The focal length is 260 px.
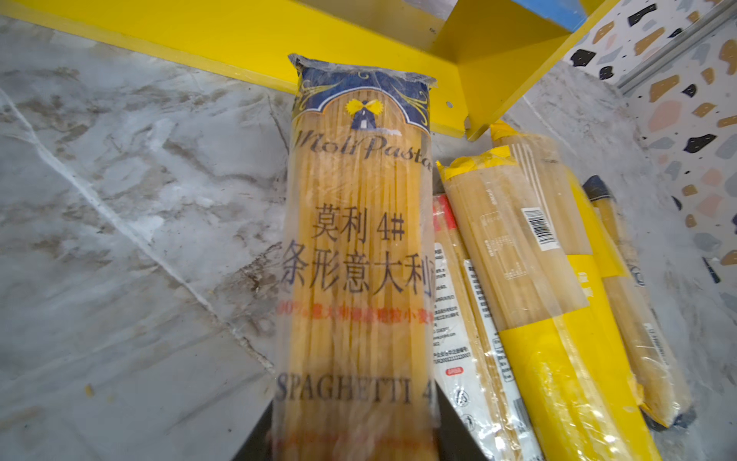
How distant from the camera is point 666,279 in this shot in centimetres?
41.1

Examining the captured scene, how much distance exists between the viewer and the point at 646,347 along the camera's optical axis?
9.66 inches

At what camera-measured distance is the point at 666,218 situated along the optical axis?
48.4 centimetres

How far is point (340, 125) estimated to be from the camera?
11.4cm

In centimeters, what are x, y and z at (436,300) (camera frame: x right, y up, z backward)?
(6.1, -4.6, -21.4)

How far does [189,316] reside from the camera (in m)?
0.17

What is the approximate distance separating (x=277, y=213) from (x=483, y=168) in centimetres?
18.8

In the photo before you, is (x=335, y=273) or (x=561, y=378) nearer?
(x=335, y=273)

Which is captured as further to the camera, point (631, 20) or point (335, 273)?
point (631, 20)

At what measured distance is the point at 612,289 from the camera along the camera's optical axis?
0.27 metres

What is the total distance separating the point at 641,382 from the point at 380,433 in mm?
317

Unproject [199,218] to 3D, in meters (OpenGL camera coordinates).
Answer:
(-0.121, 0.016, -0.191)

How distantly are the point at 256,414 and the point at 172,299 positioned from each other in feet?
0.29

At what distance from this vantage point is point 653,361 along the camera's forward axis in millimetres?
240

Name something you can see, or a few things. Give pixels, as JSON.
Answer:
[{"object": "long clear spaghetti bag", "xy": [359, 239]}]

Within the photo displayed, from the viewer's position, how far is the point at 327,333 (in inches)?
3.06

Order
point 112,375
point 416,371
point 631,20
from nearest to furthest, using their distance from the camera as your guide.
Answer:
point 416,371 < point 112,375 < point 631,20

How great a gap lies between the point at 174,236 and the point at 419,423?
0.19 meters
